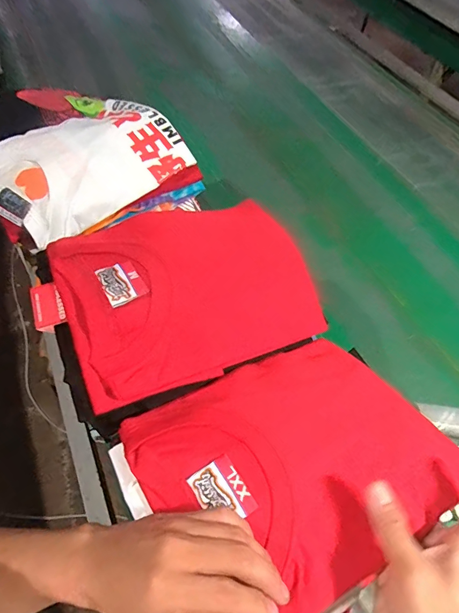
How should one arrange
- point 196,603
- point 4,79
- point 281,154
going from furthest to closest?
point 4,79, point 281,154, point 196,603

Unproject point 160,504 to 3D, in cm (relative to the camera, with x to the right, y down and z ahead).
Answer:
(-5.8, 16.5, 32.3)

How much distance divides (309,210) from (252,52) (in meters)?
0.868

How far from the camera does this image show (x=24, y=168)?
21.42 inches

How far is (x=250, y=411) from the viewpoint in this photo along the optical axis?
36.6cm

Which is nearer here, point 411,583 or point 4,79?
point 411,583

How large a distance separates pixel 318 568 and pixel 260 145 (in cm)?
95.0

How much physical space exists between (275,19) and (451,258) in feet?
4.420

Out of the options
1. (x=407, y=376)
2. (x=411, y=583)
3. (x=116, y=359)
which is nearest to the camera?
(x=411, y=583)

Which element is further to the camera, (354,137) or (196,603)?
(354,137)

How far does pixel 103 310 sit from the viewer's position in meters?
0.374

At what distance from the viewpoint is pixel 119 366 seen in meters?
0.370

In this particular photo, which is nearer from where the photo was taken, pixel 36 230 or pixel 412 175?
pixel 36 230

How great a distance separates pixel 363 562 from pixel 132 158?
56.0 cm

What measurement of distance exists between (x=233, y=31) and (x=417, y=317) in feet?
4.322

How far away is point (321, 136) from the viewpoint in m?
1.102

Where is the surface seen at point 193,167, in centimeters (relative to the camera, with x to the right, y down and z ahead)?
(-5.8, -22.0, 61.6)

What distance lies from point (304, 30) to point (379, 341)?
145.8 centimetres

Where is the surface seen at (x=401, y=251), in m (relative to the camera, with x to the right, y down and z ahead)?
(0.380, -0.123, 0.885)

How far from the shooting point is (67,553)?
29.6cm

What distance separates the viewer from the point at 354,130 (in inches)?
45.05

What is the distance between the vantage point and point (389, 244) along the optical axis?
893 millimetres

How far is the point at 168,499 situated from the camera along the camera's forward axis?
0.322 meters
